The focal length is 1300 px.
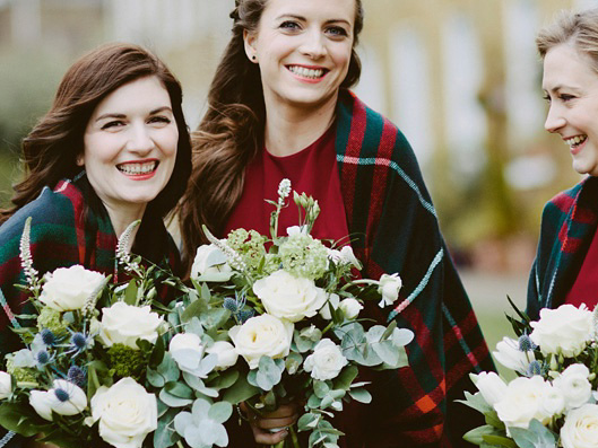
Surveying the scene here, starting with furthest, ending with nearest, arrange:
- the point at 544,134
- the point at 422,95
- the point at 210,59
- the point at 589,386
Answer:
the point at 422,95
the point at 544,134
the point at 210,59
the point at 589,386

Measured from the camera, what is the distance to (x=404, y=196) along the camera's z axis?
11.2ft

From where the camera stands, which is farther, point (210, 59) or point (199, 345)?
point (210, 59)

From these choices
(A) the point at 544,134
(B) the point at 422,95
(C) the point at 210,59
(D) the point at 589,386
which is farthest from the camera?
(B) the point at 422,95

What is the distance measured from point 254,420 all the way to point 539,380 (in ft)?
2.27

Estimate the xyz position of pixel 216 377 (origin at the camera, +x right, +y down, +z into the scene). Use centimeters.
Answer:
(-19, 35, 300)

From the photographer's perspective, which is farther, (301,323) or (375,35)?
(375,35)

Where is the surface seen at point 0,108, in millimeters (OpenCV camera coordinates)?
(-7341, -2837, 32055)

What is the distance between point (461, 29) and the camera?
2123 centimetres

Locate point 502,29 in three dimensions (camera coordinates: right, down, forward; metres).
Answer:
(3.01, -2.87, 19.15)

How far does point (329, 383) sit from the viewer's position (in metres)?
3.04

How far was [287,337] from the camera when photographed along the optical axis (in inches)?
117

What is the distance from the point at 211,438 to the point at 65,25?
183ft

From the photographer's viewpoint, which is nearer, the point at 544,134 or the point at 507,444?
the point at 507,444

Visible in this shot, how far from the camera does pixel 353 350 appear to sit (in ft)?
9.93

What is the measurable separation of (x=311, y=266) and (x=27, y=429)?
0.75 m

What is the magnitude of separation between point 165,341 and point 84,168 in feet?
2.34

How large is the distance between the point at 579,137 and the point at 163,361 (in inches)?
46.9

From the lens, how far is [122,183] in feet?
11.2

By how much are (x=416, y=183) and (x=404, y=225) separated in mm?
137

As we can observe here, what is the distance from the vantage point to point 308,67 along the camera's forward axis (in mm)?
3441

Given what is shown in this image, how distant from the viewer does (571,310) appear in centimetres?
302

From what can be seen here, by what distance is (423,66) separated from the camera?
23.1 m
